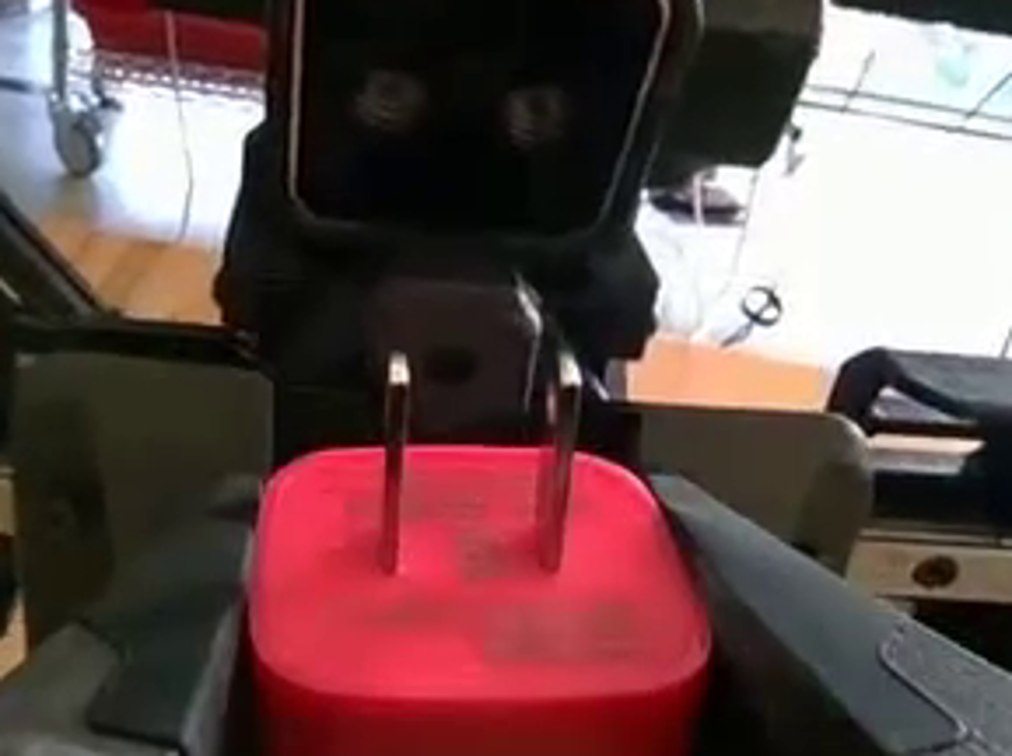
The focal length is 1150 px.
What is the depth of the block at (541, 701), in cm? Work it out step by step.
Actual size: about 3.1 cm
Opposite edges: (257, 701), (702, 701)
Apparent size = 702 - 257 = 445 px
Depth = focal length * actual size / apparent size = 1150 * 3.1 / 445 = 8.0 cm
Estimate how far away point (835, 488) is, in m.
0.130
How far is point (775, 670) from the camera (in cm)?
7.6
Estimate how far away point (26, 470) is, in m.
0.130
